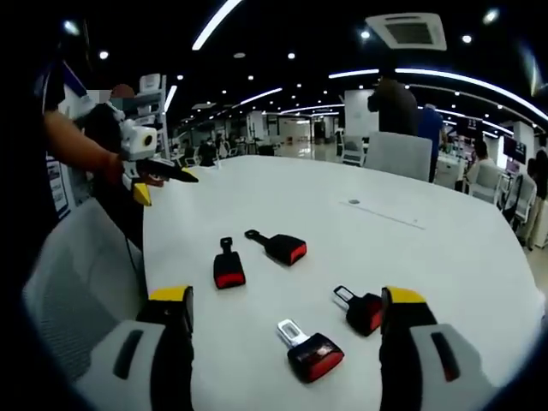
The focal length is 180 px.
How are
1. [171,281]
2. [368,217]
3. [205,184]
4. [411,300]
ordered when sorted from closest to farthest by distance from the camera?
[411,300], [171,281], [368,217], [205,184]

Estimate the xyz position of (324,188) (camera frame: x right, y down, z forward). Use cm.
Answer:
(17.5, -8.2, 68.9)

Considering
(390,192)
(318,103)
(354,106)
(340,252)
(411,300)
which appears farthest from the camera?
(318,103)

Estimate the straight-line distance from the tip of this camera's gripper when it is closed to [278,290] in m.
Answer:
0.148

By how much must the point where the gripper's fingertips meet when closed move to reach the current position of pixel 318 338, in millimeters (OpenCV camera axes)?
(38, 78, 31)

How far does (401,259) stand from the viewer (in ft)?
0.942

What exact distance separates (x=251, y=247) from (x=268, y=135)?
602.5 cm

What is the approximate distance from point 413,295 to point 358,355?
0.451ft

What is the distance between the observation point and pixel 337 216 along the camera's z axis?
475mm

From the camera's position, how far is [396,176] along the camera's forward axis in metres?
0.851

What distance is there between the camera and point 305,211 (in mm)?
517

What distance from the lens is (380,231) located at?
0.385 m

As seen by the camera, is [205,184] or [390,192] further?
[205,184]

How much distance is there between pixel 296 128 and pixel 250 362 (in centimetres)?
628.5

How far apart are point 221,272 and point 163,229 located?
31.3 centimetres

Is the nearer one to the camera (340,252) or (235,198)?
(340,252)

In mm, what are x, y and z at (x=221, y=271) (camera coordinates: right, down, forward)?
(-92, 98, 262)

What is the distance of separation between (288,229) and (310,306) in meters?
0.217

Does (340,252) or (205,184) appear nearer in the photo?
(340,252)

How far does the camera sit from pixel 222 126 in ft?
18.366

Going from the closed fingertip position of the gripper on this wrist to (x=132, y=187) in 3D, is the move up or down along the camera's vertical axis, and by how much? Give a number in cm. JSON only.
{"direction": "up", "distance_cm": 9.9}

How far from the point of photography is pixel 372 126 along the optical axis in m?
4.317

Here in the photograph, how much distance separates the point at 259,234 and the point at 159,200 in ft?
1.911

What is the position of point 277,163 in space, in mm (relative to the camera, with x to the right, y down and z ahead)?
(-16, -338, 1280)

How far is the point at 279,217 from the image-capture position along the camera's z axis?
0.490 metres

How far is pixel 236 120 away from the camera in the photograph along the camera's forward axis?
5687 mm

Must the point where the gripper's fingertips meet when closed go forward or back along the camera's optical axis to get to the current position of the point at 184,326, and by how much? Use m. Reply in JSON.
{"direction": "back", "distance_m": 0.054}
